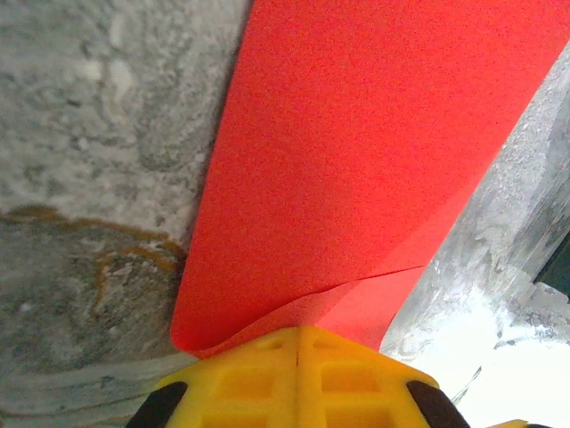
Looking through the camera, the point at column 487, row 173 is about 13.1 centimeters away.
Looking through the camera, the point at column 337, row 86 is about 5.9 centimeters away.
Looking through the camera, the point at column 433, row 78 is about 7.6 centimeters away.
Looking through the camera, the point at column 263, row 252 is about 6.8 centimeters away.
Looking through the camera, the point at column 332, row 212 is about 7.6 centimeters away.
